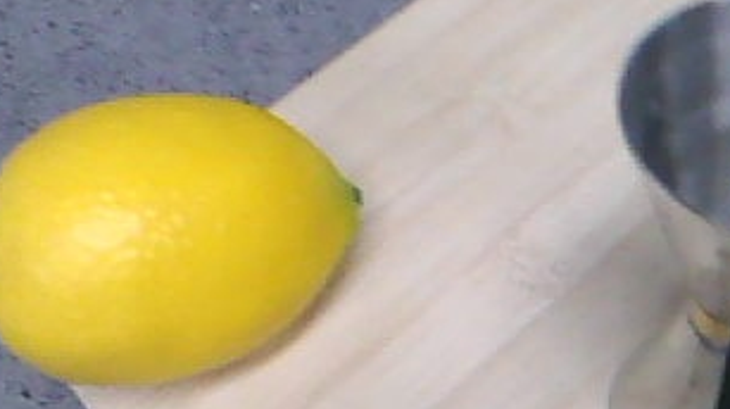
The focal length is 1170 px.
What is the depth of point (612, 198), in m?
0.300
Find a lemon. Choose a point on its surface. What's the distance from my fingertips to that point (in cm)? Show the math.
Where the fingertips would meet: pixel (304, 395), depth ≈ 11.6 cm
Lemon: pixel (155, 234), depth ≈ 24.5 cm
Forward = object depth - fingertip depth = 24.5 - 11.6 = 12.9 cm
Right of the fingertips ≈ -3.2 cm
Down from the fingertips ≈ 0.3 cm
Straight-line distance = sqrt(forward^2 + right^2 + down^2) = sqrt(12.9^2 + (-3.2)^2 + 0.3^2) = 13.3 cm
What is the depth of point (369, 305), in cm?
29.2
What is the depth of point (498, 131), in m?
0.319
